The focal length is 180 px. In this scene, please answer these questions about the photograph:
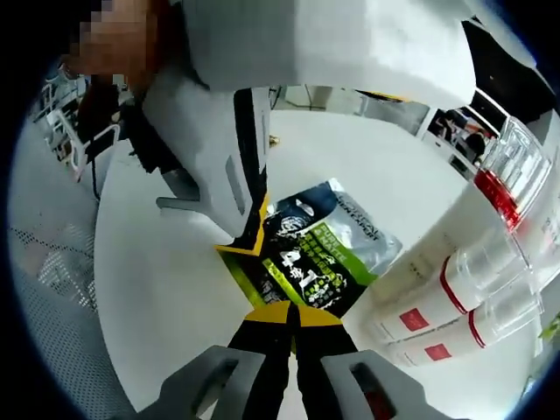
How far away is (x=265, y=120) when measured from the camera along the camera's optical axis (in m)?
0.08

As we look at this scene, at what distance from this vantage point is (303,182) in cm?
21.7

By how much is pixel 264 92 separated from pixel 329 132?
0.34 meters

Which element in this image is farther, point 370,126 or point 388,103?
point 388,103

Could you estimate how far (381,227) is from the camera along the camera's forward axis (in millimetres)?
195

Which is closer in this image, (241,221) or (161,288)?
(241,221)

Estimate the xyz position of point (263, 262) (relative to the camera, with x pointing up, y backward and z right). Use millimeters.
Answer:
(-33, -136, -21)

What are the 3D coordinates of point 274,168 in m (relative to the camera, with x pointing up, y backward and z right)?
(0.063, -0.226, -0.022)

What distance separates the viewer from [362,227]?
0.607ft

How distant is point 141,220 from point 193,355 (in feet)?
0.43

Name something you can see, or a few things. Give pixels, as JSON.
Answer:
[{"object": "clear-capped bottles", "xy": [454, 289]}]

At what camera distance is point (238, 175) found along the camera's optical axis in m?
0.06

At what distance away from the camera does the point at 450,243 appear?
0.07m

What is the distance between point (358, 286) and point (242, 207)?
11.4cm

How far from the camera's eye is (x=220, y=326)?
99 mm

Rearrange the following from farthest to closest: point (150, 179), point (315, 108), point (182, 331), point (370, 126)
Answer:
point (315, 108) > point (370, 126) > point (150, 179) > point (182, 331)

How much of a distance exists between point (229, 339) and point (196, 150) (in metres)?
0.11

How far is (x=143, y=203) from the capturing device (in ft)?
0.48
